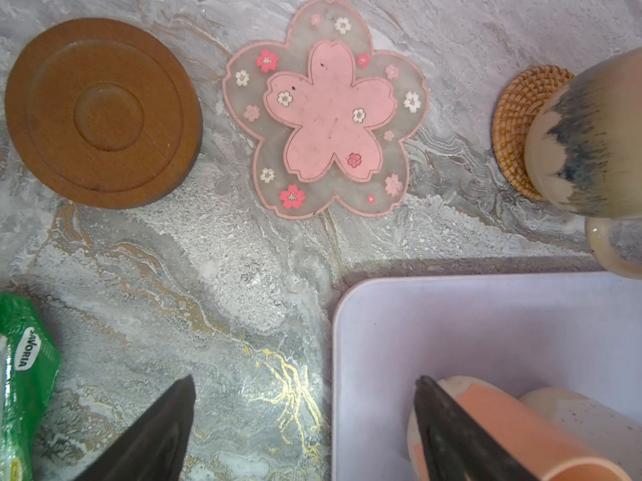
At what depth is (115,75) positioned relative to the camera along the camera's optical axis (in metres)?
0.163

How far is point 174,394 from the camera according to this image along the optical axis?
0.269 feet

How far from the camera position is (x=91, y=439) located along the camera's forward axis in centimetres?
17.6

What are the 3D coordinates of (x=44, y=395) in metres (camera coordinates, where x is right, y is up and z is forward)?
(-0.169, -0.088, 0.159)

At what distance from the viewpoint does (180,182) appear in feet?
0.586

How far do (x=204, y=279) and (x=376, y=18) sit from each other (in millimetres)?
224

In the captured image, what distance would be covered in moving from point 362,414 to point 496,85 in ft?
0.901

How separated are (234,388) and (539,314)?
10.30 inches

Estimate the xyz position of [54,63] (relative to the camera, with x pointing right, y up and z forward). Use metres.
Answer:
(-0.161, 0.100, 0.154)

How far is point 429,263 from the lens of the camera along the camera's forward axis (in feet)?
0.755

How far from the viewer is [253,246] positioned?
196mm

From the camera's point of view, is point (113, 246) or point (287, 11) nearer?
point (113, 246)

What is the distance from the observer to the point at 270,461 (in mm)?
206

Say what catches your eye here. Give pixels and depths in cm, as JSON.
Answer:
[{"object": "rattan coaster", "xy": [514, 130], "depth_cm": 23.8}]

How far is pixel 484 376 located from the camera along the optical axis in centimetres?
24.3

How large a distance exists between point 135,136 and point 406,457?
299 mm

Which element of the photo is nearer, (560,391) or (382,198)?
(382,198)

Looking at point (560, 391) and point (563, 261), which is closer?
point (560, 391)
